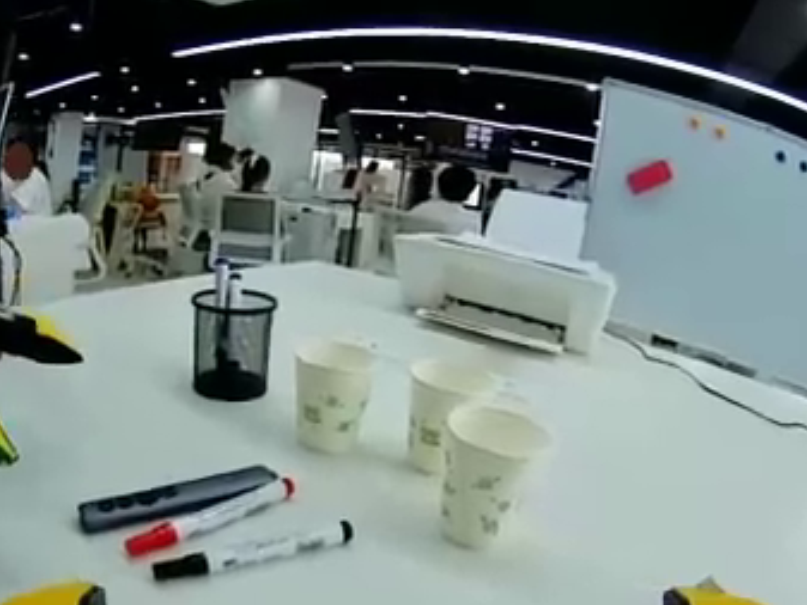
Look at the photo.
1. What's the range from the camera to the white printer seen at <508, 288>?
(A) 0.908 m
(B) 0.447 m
A
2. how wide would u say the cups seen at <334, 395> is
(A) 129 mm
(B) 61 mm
B
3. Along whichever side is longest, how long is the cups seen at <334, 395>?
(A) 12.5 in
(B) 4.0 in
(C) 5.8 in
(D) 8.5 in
B
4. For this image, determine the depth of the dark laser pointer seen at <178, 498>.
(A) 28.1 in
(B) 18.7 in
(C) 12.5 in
C
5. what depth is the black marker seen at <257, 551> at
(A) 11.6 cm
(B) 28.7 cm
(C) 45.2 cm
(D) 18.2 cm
B
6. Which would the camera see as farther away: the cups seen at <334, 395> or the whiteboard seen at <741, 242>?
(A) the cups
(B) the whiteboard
B
